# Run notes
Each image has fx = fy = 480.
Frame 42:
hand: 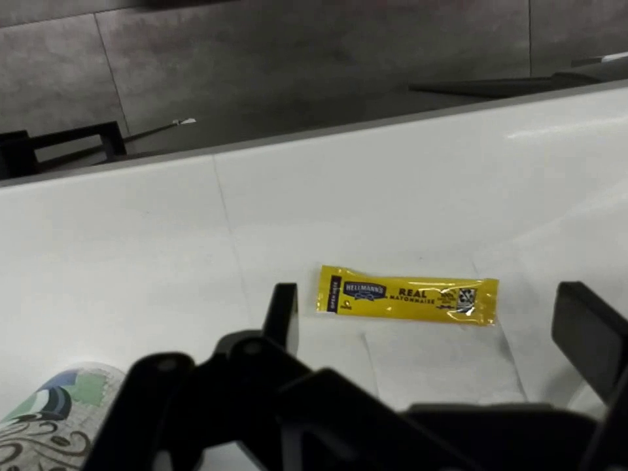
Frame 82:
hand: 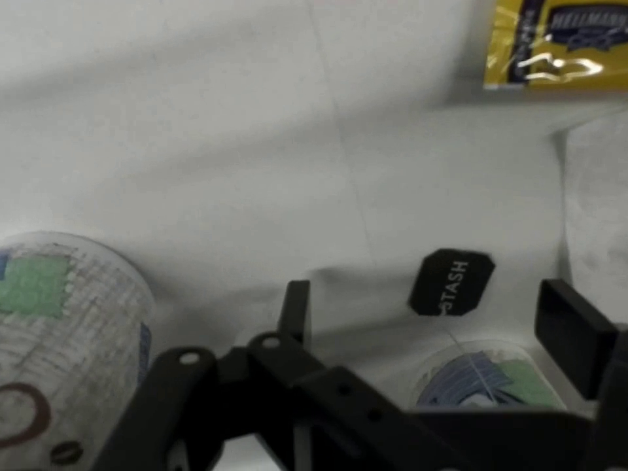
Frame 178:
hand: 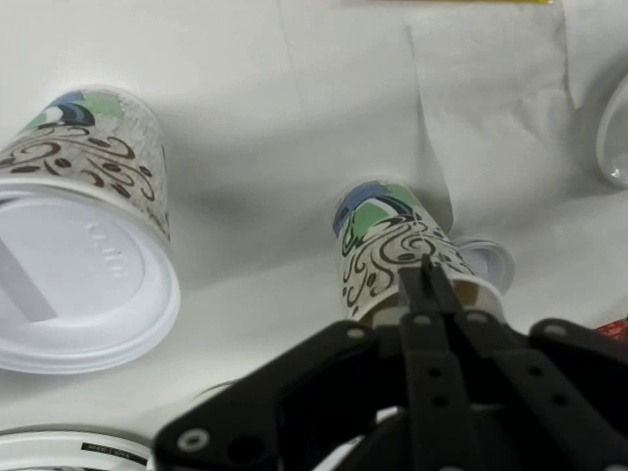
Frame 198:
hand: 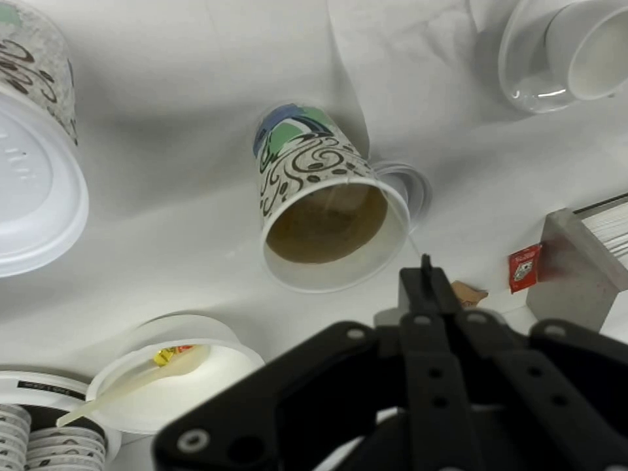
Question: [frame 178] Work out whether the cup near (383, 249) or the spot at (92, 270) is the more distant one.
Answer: cup near (383, 249)

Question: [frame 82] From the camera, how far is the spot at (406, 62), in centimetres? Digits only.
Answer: 13.4

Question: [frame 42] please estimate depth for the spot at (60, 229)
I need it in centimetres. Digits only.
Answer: 28.0

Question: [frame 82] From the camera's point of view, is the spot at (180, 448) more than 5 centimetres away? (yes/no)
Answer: yes

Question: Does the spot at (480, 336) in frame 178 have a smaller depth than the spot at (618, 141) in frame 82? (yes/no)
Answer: yes

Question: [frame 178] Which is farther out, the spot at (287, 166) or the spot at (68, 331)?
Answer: spot at (287, 166)

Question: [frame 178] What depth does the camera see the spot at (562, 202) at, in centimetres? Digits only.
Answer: 36.1

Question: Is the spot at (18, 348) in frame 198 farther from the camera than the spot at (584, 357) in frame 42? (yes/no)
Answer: yes

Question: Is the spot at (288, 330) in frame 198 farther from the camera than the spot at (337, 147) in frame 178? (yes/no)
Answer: yes

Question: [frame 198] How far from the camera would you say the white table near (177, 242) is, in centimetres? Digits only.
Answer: 39.4

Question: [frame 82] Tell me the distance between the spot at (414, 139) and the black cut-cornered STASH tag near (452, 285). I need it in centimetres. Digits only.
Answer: 6.5

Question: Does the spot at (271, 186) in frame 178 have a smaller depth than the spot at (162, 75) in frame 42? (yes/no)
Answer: yes

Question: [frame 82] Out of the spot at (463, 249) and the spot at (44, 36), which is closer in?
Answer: spot at (44, 36)

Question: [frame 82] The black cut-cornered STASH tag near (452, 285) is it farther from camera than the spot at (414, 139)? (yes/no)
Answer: yes

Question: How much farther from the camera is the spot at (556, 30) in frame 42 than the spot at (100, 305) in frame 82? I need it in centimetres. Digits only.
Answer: 90.1

